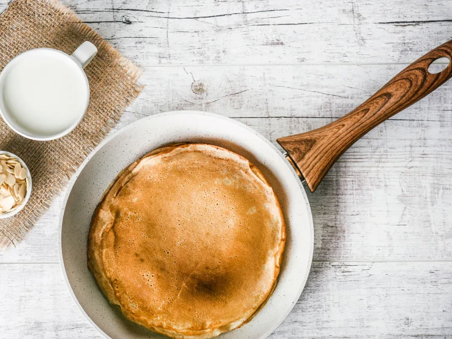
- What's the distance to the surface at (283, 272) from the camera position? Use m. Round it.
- 0.46 metres
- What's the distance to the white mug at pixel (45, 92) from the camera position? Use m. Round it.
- 0.45 metres
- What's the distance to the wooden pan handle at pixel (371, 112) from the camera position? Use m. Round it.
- 0.43 metres
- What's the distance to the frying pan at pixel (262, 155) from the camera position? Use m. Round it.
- 0.45 metres
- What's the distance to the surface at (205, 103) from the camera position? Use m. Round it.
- 0.50 metres
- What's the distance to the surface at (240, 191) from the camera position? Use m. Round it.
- 0.46 metres
